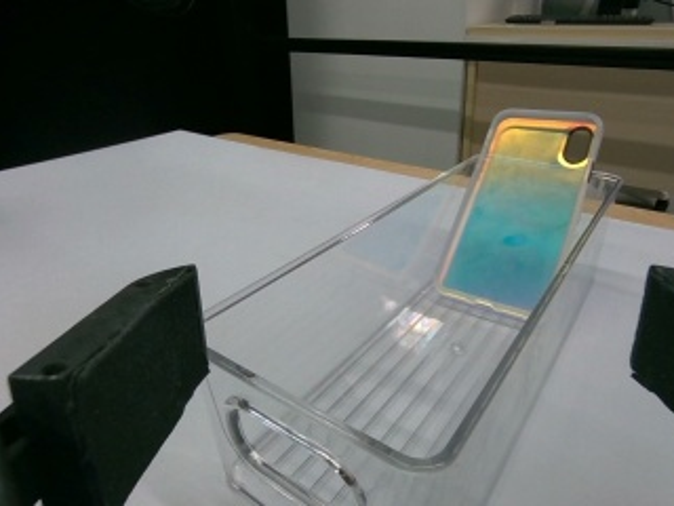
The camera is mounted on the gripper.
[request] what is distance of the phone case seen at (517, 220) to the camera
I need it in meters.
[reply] Looks like 0.284 m.
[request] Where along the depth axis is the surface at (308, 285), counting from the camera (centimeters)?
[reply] Roughly 20.3 cm.
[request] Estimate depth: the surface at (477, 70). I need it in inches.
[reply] The depth is 55.4 in.
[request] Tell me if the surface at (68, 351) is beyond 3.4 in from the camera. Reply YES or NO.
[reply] NO
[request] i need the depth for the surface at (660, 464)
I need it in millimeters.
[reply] Roughly 174 mm from the viewpoint.
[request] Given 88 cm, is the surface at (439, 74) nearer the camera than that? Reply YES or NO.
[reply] NO
